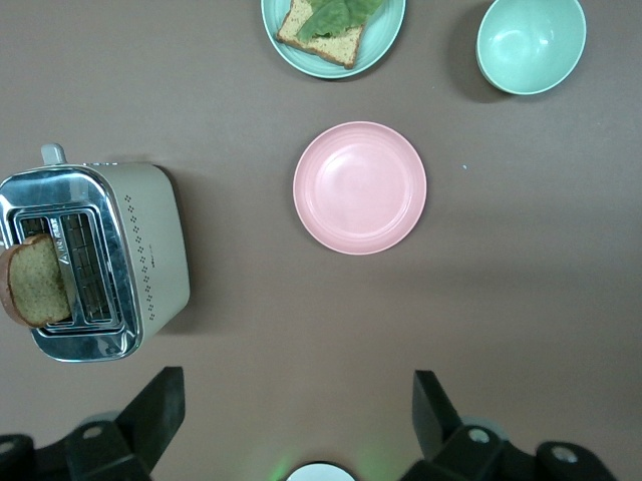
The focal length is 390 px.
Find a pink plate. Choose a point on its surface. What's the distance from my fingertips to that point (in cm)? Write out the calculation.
Where the fingertips would meet: at (299, 391), depth ≈ 16.4 cm
Pink plate: at (359, 175), depth ≈ 59.8 cm
Forward = object depth − fingertip depth = 59.8 − 16.4 = 43.4 cm
Right of the fingertips ≈ 6.5 cm
Down from the fingertips ≈ -16.8 cm
Total distance = √(forward² + right² + down²) = √(43.4² + 6.5² + (-16.8)²) = 47.0 cm
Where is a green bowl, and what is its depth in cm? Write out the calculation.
Position in the image: (532, 40)
Edges: (476, 47), (583, 47)
Span in the image = 583 − 476 = 107 px
Physical span ≈ 13.3 cm
Distance = focal length × physical span ÷ span in the image = 390 × 13.3 ÷ 107 = 48.5 cm
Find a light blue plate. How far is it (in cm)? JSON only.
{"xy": [384, 25], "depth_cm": 54.0}
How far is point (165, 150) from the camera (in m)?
0.61
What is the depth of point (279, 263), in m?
0.64
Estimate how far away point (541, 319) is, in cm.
62.4
